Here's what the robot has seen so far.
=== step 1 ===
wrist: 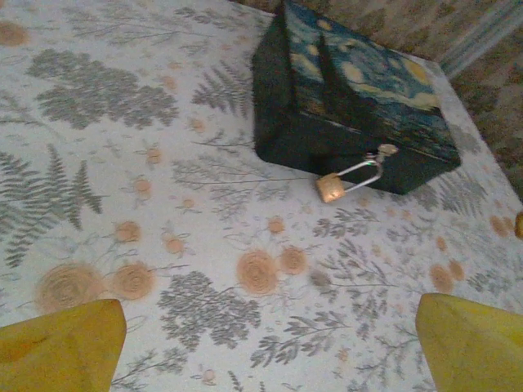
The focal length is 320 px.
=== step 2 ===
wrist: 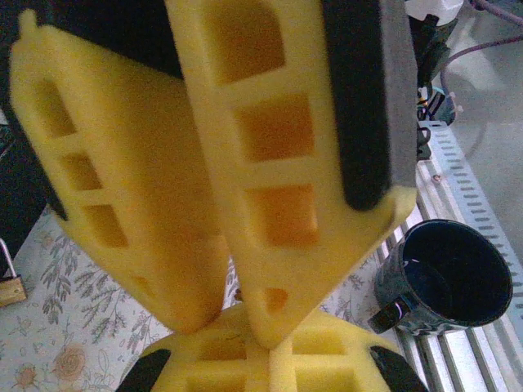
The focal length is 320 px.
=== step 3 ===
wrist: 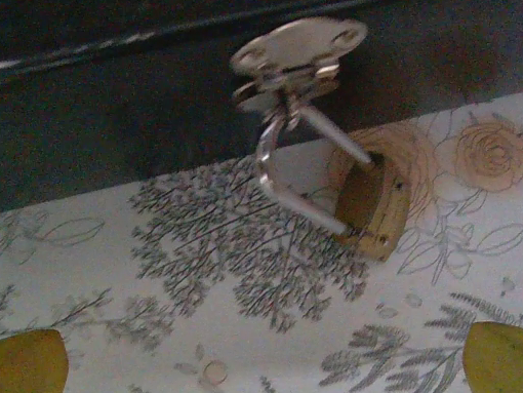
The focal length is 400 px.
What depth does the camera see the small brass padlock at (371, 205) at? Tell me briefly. The small brass padlock at (371, 205) sits about 127 mm away.
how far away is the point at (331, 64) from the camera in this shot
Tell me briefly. Looks like 85 mm.
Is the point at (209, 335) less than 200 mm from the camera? Yes
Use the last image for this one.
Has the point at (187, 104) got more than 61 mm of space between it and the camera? Yes
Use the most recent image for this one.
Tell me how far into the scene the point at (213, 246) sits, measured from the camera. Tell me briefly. I'd say 139 mm.
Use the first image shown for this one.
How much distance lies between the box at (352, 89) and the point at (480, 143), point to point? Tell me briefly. Around 465 mm.
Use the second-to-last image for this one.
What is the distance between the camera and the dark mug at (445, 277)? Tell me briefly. Approximately 320 mm.
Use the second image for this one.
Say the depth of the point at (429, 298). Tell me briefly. It's about 314 mm away.
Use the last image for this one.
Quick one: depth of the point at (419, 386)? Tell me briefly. 134 mm, roughly.
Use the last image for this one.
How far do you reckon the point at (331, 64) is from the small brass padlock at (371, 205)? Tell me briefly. My estimate is 56 mm.
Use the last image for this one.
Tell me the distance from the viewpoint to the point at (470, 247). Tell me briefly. Its depth is about 142 mm.
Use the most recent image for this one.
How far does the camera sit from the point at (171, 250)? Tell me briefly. About 138 mm.
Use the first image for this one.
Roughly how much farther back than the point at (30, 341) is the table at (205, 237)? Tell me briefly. Just about 211 mm.
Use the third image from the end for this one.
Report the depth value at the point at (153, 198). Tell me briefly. The depth is 277 mm.
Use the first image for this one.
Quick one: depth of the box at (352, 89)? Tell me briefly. Estimated at 343 mm.
